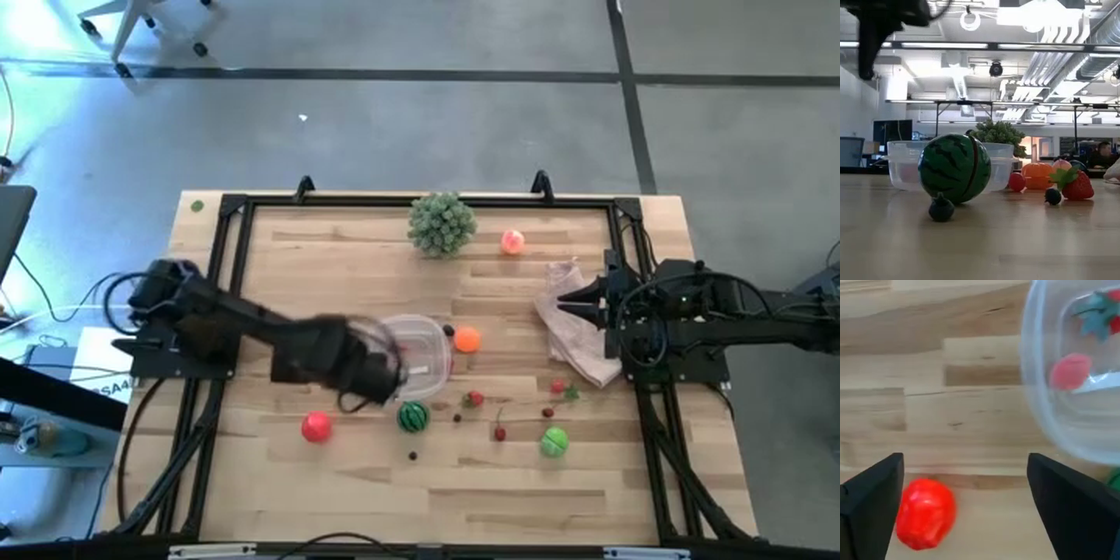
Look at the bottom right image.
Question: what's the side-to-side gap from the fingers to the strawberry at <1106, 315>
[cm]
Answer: right by 11.8 cm

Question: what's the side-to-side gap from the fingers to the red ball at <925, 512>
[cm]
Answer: left by 3.1 cm

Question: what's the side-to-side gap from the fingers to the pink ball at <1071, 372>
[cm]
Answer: right by 9.7 cm

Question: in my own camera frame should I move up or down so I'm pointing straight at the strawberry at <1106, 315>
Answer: up

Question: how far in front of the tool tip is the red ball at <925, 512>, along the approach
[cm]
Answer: approximately 9.0 cm

